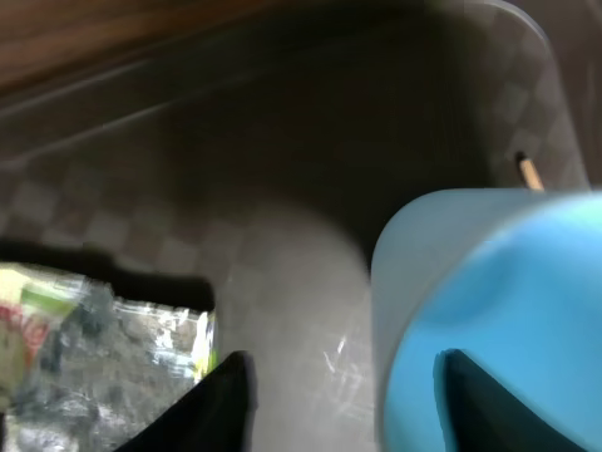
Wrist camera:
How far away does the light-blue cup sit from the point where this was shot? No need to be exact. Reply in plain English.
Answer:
Roughly 148 mm.
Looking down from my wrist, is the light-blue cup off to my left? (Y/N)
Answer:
N.
